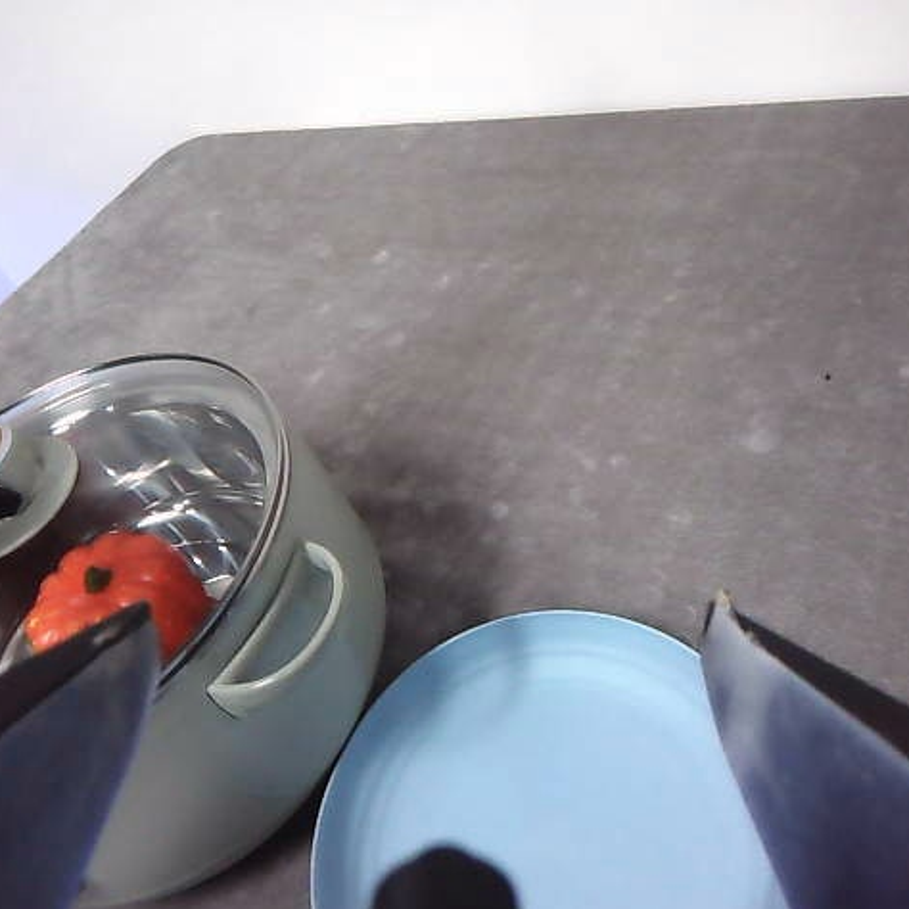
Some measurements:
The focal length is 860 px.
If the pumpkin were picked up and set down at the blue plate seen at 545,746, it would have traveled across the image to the right.
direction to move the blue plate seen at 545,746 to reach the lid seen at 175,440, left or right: left
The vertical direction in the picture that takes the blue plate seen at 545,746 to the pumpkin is up.
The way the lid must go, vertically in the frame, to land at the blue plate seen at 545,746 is down.
